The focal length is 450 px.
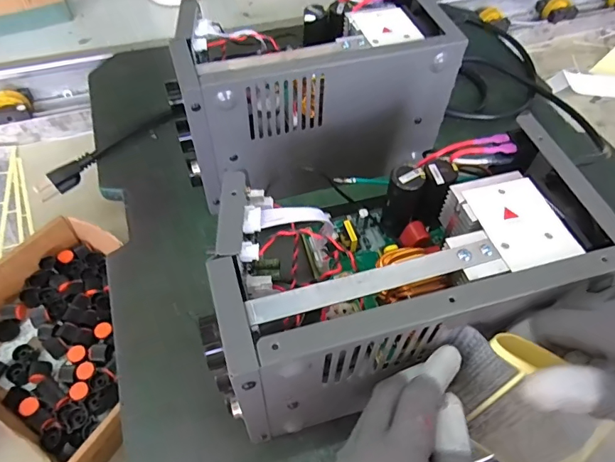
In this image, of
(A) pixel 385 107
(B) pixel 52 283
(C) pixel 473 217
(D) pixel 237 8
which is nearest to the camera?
(C) pixel 473 217

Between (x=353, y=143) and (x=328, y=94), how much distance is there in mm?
73

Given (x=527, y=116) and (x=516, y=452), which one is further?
(x=527, y=116)

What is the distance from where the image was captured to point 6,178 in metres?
0.61

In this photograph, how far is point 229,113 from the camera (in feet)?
1.25

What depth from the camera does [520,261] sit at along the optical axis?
0.27 metres

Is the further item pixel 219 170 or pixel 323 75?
pixel 219 170

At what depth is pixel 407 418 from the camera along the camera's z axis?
235 millimetres

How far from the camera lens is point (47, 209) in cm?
59.0

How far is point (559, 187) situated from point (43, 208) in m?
0.58

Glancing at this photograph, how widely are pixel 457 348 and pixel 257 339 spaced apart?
125 mm

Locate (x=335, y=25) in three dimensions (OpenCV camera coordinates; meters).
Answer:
(0.028, -0.209, 0.461)

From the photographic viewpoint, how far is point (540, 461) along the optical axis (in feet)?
0.89

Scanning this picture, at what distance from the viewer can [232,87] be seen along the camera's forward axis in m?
0.36

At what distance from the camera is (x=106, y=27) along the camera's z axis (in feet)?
2.31

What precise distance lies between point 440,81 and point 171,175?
29.3cm

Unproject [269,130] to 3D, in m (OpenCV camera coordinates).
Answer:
(-0.035, -0.091, 0.411)

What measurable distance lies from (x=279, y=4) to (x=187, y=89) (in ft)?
1.58

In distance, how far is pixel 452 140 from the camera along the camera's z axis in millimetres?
562

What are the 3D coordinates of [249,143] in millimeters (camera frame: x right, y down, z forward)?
(-53, -80, 415)

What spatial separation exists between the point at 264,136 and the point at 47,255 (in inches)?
11.16

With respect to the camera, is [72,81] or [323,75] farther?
[72,81]

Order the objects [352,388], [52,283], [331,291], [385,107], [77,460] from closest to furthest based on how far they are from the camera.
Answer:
[331,291] < [352,388] < [77,460] < [385,107] < [52,283]
